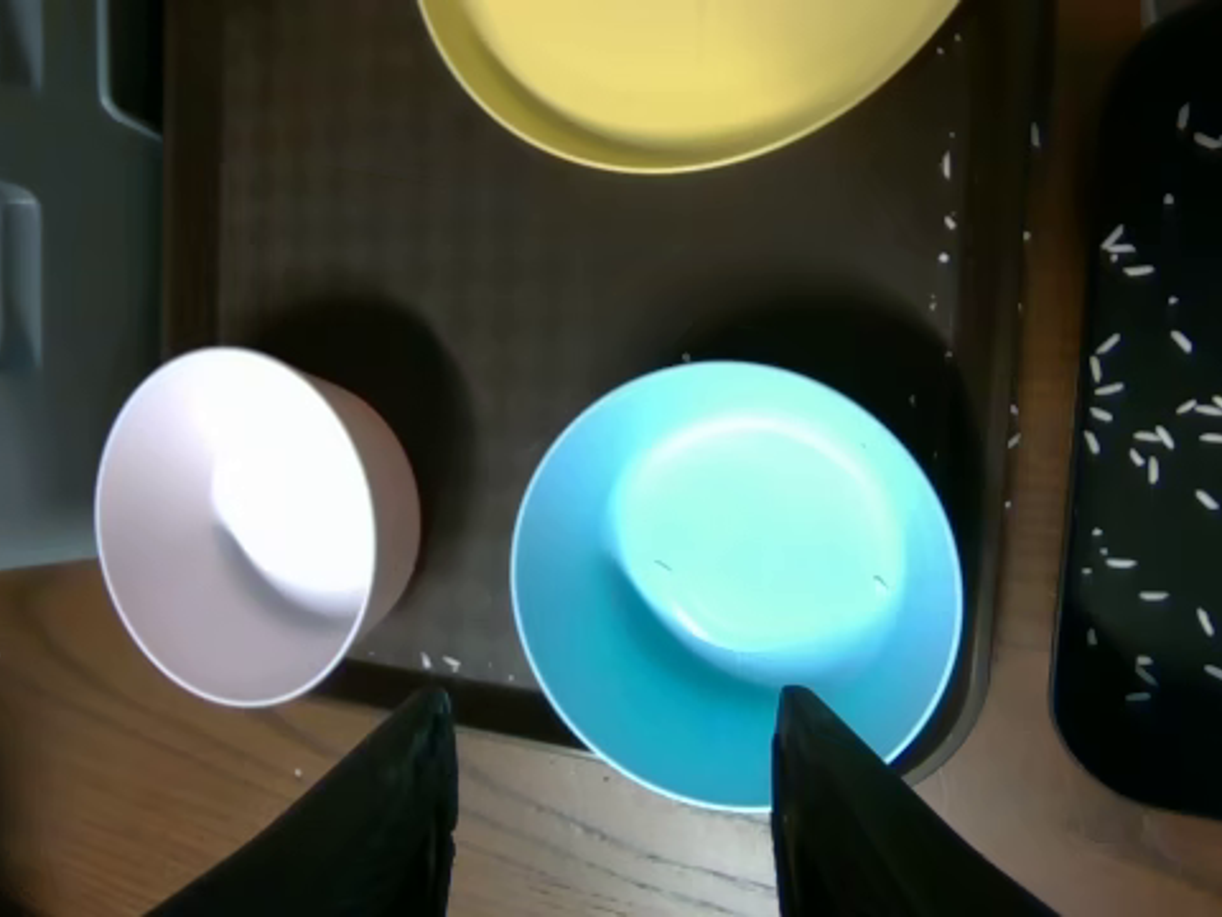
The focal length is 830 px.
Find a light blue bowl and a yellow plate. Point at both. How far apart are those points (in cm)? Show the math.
Light blue bowl: pixel (731, 564), depth ≈ 26.1 cm
Yellow plate: pixel (642, 85), depth ≈ 26.2 cm
Gap in the image plane ≈ 15.4 cm
Depth gap = 26.2 - 26.1 = 0.1 cm
Total distance = √(gap in the image plane² + depth gap²) = √(15.4² + 0.1²) = 15.4 cm
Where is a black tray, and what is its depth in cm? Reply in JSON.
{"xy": [477, 278], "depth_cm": 28.8}
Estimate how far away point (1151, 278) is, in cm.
22.0
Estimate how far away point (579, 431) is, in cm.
23.5
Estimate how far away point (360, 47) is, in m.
0.30
